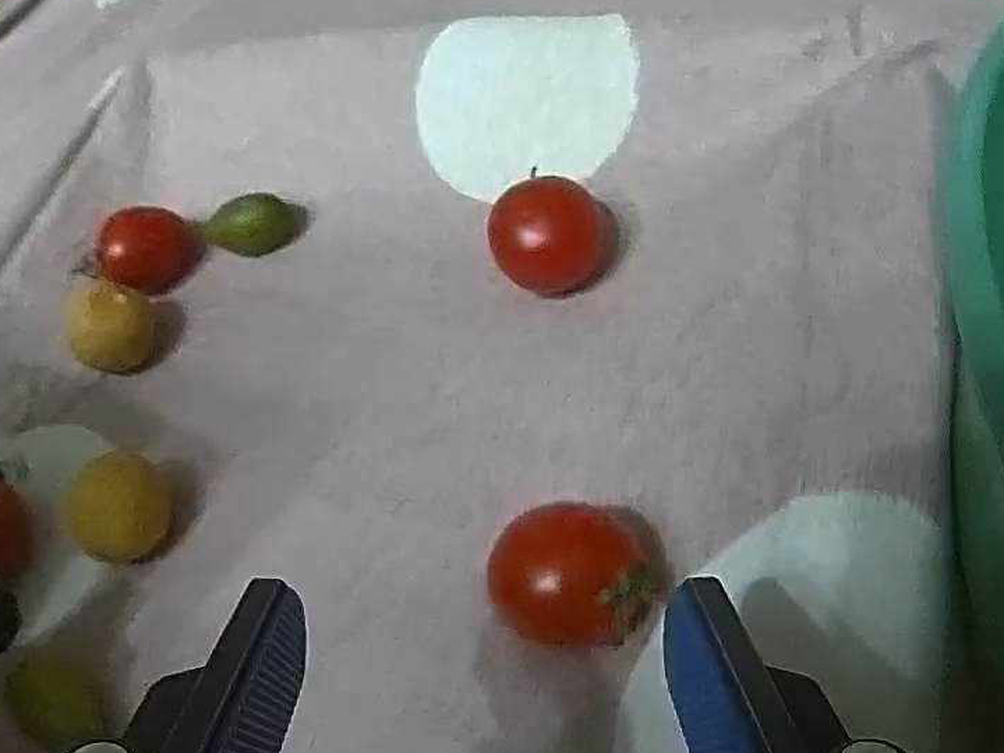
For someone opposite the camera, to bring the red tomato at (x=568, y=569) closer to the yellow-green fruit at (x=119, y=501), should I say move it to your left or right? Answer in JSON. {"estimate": "right"}
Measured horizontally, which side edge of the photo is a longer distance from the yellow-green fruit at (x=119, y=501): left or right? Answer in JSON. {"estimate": "right"}
